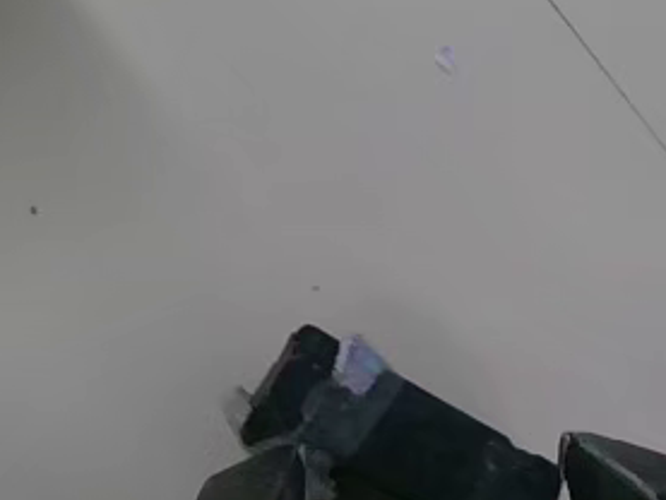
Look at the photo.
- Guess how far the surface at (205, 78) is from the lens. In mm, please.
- 138 mm or so.
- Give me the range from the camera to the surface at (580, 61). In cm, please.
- Close to 16.2 cm.
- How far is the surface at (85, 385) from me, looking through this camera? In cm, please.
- 11.4 cm.
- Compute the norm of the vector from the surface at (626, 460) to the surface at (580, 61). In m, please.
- It comes to 0.091 m.
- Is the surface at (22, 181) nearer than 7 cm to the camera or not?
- no
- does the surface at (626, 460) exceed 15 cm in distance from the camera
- no
